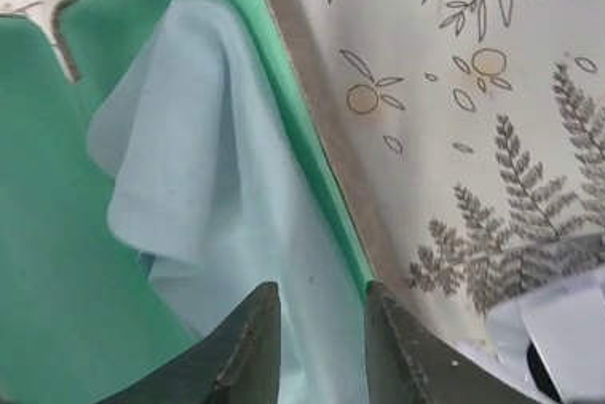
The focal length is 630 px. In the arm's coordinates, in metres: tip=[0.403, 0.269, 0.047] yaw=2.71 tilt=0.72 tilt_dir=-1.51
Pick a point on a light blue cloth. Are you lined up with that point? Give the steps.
Light blue cloth: pixel (214, 200)
Going straight down, the gripper lands at: (356, 266)
Offset right in the picture ≈ -0.037 m
Offset up in the picture ≈ 0.018 m
Picture right, in the arm's axes = (cos(yaw), sin(yaw)) = (cos(2.71), sin(2.71)) = (-0.908, 0.418)
Picture up, in the arm's axes = (-sin(yaw), cos(yaw)) = (-0.418, -0.908)
Move = offset right × picture right + offset up × picture up = -0.037 × (-0.908, 0.418) + 0.018 × (-0.418, -0.908) = (0.026, -0.032) m
New position = tip + move = (0.403, 0.269) + (0.026, -0.032) = (0.429, 0.237) m
Distance to move = √(0.026² + (-0.032)²) = 0.041 m
Lined up (within 0.02 m)? 0.041 ≥ 0.02, so no
